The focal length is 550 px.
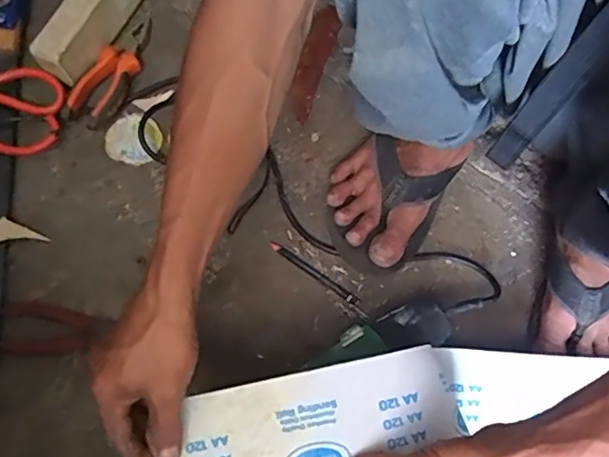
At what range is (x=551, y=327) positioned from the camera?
1.788ft

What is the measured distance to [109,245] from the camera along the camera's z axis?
59.4 centimetres

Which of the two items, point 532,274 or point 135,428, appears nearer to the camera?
point 135,428

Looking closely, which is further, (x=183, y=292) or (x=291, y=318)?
(x=291, y=318)

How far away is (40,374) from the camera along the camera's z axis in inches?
21.44

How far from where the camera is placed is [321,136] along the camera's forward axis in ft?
2.110

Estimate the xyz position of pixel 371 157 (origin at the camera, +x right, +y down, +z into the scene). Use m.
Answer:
(0.072, -0.076, 0.598)

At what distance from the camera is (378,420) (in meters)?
0.429

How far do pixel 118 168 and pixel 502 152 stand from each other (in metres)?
0.406

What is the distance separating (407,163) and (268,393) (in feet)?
0.897

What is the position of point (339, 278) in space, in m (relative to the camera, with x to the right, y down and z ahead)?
(0.037, 0.054, 0.589)

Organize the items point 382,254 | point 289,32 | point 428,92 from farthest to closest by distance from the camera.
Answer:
point 382,254
point 289,32
point 428,92

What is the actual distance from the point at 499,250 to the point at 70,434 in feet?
1.578

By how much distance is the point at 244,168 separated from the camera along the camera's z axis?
409mm

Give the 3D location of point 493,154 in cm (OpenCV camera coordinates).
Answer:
(16.5, -6.5, 48.2)

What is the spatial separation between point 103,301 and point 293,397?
24.9cm

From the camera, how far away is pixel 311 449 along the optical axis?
0.424m

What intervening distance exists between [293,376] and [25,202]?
36.4cm

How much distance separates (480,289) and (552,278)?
7.2 centimetres

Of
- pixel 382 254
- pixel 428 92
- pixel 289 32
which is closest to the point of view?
pixel 428 92

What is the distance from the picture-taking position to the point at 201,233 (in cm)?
39.3

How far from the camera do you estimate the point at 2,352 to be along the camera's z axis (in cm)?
54.2

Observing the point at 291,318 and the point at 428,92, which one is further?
the point at 291,318
